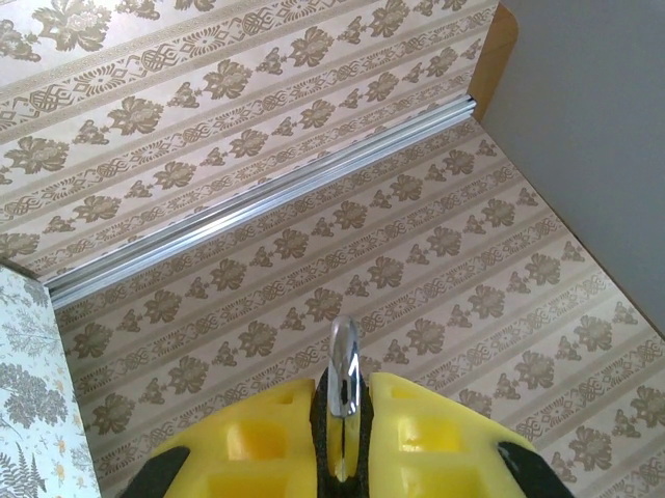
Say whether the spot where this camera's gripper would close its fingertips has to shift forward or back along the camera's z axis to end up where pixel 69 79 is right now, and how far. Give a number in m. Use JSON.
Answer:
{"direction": "forward", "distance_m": 0.378}

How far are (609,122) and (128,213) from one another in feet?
6.586

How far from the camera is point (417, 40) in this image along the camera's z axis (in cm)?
69.8

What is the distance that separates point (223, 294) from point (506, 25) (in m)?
1.979

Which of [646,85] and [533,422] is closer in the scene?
[533,422]

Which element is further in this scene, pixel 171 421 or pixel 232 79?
pixel 171 421

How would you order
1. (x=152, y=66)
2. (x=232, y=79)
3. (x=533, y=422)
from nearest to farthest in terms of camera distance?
(x=152, y=66) < (x=232, y=79) < (x=533, y=422)

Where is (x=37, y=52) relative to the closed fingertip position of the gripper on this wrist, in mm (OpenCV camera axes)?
(-324, -248, 340)

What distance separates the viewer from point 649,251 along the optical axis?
1.914m

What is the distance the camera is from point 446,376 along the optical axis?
2.308ft

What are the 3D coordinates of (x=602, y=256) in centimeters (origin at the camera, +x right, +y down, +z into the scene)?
(145.3, 3.9, 219.0)

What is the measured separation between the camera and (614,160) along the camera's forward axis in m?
1.864

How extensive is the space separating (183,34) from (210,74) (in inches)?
2.73

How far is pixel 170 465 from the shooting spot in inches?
2.33

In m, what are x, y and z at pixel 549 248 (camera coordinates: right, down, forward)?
(0.421, -0.002, 0.796)

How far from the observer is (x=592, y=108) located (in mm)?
1845

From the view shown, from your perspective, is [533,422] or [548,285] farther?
[548,285]

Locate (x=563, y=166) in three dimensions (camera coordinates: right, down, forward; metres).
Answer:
(1.219, -0.446, 2.150)

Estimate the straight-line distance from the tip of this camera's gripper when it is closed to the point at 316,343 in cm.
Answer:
65.0

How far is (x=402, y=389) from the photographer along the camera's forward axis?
3.54 inches

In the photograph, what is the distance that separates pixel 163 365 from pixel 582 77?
2.063 metres

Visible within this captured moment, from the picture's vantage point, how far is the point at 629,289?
2123mm

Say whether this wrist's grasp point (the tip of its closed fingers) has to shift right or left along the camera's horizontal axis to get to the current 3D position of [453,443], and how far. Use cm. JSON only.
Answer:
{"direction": "right", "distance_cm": 2.0}

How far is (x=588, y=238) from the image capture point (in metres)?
2.218

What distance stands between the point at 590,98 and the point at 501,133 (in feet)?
2.148

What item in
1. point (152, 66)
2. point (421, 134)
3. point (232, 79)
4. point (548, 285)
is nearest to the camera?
point (152, 66)

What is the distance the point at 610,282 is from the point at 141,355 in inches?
34.82
